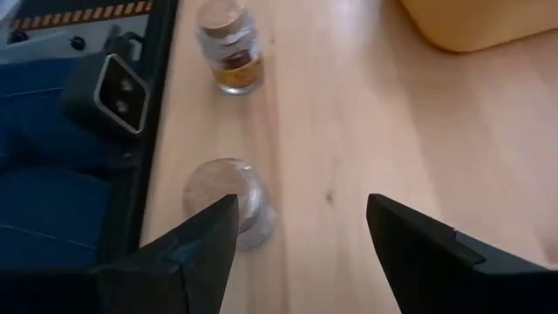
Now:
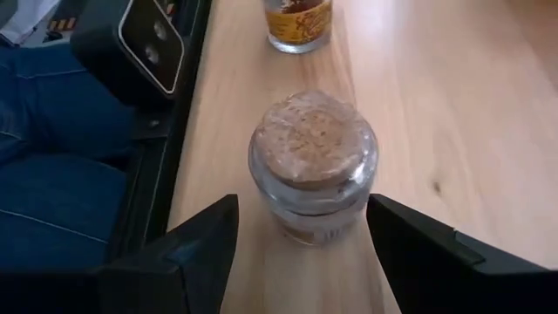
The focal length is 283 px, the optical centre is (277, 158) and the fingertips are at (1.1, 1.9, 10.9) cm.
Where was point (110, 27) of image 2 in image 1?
[90, 95]
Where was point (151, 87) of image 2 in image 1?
[123, 130]
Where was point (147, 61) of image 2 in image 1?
[119, 112]
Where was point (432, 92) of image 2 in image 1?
[332, 124]
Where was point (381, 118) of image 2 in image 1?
[295, 145]
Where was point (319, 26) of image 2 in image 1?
[252, 76]
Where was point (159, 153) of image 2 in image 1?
[132, 180]
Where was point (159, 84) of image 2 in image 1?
[130, 126]
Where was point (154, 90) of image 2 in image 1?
[126, 131]
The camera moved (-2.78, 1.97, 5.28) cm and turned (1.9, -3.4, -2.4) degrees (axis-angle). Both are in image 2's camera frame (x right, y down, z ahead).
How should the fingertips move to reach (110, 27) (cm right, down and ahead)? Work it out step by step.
In image 1: (90, 95)
Lens distortion: small
Corrected for the turn = (90, 95) rotated by (-1.9, 3.4, 2.4) degrees = (117, 100)
Parallax in y = 100 - 27 = 73 px
Pixels from centre = 100 - 158 = -58 px
Depth = (focal length * move down - pixels from centre * move ahead) / parallax = (283 * 1.97 - (-58) * 5.28) / 73 = (557.51 - (-306.24)) / 73 = 863.75 / 73 = 11.8 cm
Right of the camera = (x - centre x) * depth / focal length = (110 - 277) * 11.8 / 283 = -7.0 cm
Down from the camera = (y - centre y) * depth / focal length = (27 - 158) * 11.8 / 283 = -5.5 cm
Offset = (right, down, depth) - fingertips = (-7.0, -5.5, 11.8) - (1.1, 1.9, 10.9) = (-8.1, -7.4, 0.9) cm
Would the fingertips close on that exact spot? no
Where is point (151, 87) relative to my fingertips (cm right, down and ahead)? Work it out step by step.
In image 1: (123, 130)
Lens distortion: small
Corrected for the turn = (123, 130) rotated by (-1.9, 3.4, 2.4) degrees = (146, 134)
Parallax in y = 134 - 87 = 47 px
Pixels from centre = 134 - 158 = -24 px
Depth = (focal length * move down - pixels from centre * move ahead) / parallax = (283 * 1.97 - (-24) * 5.28) / 47 = (557.51 - (-126.72)) / 47 = 684.23 / 47 = 14.6 cm
Right of the camera = (x - centre x) * depth / focal length = (151 - 277) * 14.6 / 283 = -6.5 cm
Down from the camera = (y - centre y) * depth / focal length = (87 - 158) * 14.6 / 283 = -3.7 cm
Offset = (right, down, depth) - fingertips = (-6.5, -3.7, 14.6) - (1.1, 1.9, 10.9) = (-7.6, -5.6, 3.7) cm
Would the fingertips close on that exact spot? no
